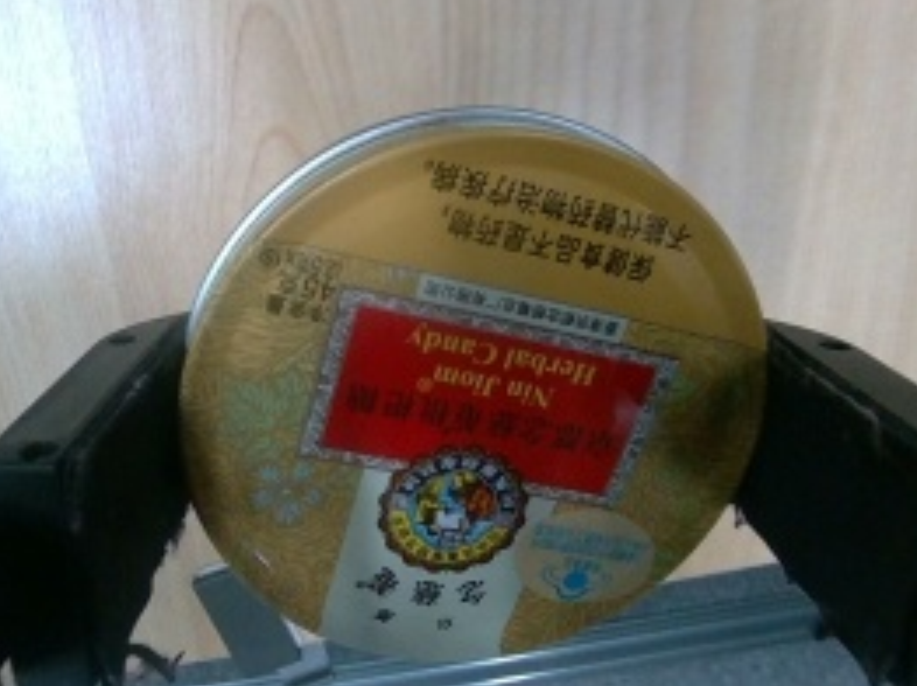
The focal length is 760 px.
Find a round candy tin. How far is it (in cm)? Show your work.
Location: (474, 376)
Endpoints: (183, 385), (761, 385)
Size in pixels = 761 − 183 = 578 px
Real size ≈ 6.1 cm
Distance = focal length × real size / size in pixels = 760 × 6.1 / 578 = 8.0 cm
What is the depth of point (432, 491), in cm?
8.2
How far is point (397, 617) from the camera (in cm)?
8.7
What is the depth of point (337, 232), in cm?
7.2
